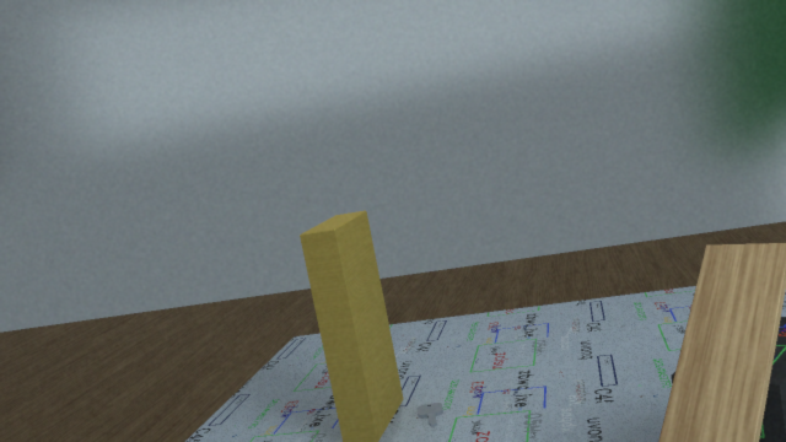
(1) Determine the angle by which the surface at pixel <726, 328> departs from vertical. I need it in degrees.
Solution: 51°
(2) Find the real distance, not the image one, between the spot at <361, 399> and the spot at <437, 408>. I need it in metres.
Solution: 0.082 m
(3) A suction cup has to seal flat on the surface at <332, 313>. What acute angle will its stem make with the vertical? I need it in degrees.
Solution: 90°
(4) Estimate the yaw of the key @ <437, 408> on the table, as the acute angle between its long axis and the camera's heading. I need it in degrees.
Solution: 0°
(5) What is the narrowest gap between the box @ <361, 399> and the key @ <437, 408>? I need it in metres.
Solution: 0.021 m
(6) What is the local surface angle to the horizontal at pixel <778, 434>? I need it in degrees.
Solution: 90°
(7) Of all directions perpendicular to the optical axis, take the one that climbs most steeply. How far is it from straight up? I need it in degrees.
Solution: 8°
